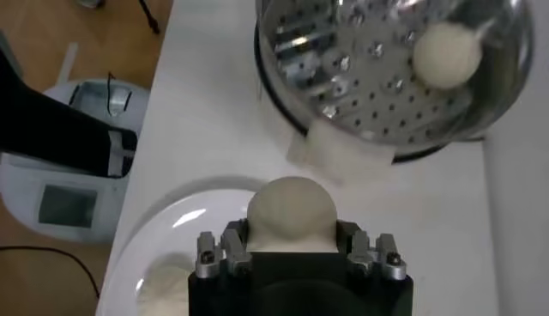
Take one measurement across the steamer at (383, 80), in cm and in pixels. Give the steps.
True size ≈ 26.6 cm
Endpoints: (262, 80), (526, 80)
Apparent size = 526 − 262 = 264 px
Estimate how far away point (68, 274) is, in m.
1.058
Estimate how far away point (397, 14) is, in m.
0.376
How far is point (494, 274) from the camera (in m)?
0.448
